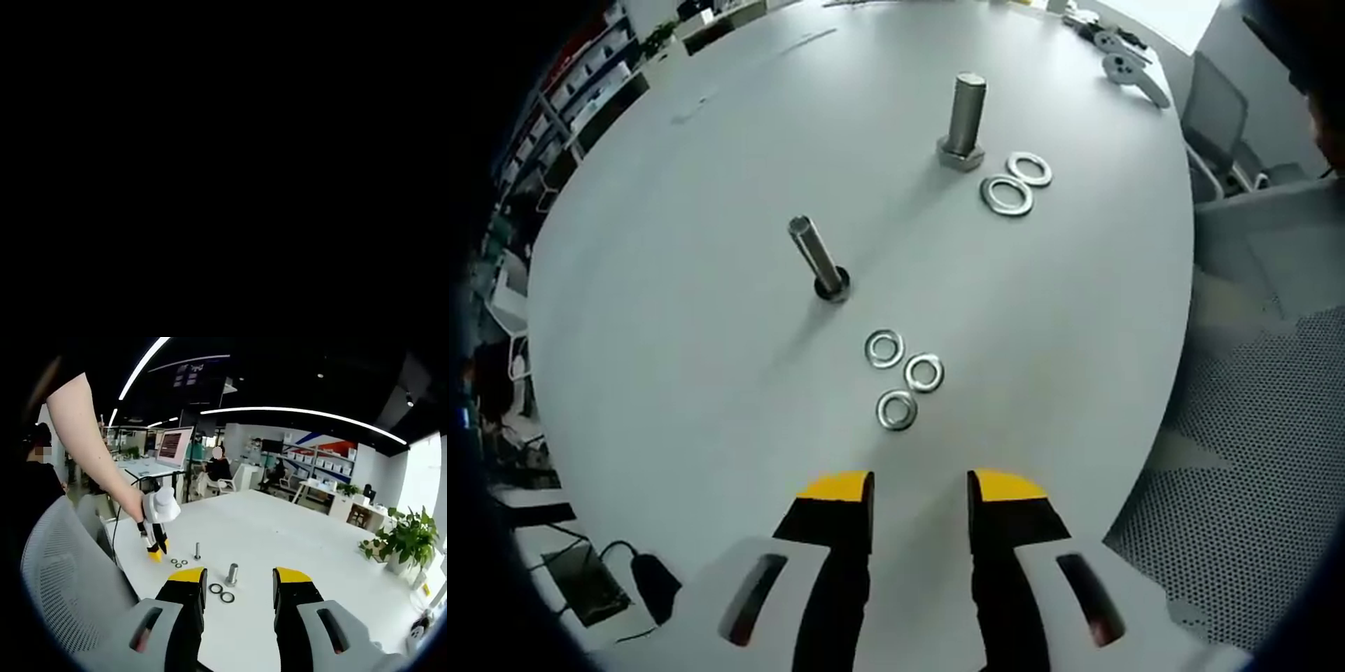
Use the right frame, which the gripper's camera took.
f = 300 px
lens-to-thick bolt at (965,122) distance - 13.5 cm
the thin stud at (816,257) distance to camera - 10.8 cm
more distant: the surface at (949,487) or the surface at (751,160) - the surface at (751,160)
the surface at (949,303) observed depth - 15.0 cm
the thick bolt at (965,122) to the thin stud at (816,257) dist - 11.8 cm
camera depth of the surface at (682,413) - 13.4 cm
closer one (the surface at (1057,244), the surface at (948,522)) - the surface at (948,522)
